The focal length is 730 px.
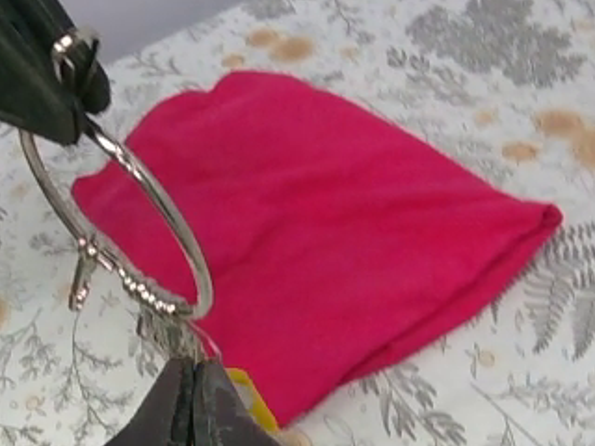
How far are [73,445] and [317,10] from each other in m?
0.465

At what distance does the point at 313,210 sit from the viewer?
0.503m

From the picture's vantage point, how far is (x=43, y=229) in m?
0.559

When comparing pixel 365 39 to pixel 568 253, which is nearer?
pixel 568 253

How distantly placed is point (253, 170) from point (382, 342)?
0.172 meters

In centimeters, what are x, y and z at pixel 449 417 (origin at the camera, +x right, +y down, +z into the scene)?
(8.1, 10.5, 39.9)

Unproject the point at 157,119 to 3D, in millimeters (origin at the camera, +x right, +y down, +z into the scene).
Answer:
(-112, -82, 579)

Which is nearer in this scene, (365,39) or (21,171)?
(21,171)

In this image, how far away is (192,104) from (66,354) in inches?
9.00

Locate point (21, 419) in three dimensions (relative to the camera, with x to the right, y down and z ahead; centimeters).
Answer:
(-17.5, 12.5, 43.8)

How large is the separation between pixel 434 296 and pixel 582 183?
139 mm

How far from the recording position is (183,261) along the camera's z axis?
0.481 metres

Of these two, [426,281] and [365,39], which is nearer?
[426,281]

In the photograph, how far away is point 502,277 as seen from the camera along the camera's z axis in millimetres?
444

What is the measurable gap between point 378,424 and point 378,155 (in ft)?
0.663

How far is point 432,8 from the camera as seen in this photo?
0.673 m

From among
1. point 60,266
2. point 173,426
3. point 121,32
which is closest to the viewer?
point 173,426

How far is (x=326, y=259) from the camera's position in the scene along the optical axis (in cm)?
47.1

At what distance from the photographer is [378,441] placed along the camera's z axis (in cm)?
39.4

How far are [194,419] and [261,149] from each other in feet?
1.444

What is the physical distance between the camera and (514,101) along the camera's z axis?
1.866ft

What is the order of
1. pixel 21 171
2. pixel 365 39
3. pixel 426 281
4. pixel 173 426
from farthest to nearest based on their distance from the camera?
1. pixel 365 39
2. pixel 21 171
3. pixel 426 281
4. pixel 173 426

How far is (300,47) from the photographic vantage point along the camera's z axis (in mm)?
668
